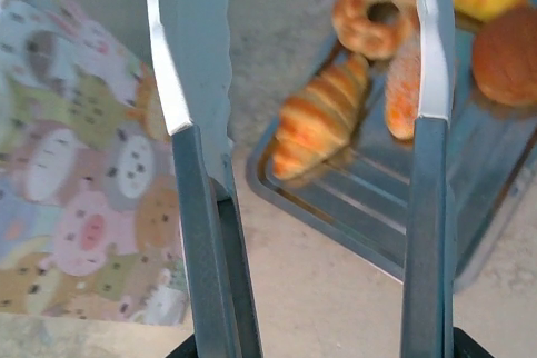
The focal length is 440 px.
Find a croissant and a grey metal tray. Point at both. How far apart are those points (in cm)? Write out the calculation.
Croissant: pixel (319, 115), depth ≈ 42.0 cm
Grey metal tray: pixel (351, 199), depth ≈ 43.6 cm
Difference across the image ≈ 8.7 cm
Depth difference = 43.6 − 42.0 = 1.6 cm
Straight-line distance = √(difference across the image² + depth difference²) = √(8.7² + 1.6²) = 8.8 cm
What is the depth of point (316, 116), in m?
0.420
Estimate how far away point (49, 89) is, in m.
0.277
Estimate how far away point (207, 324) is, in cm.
8.1
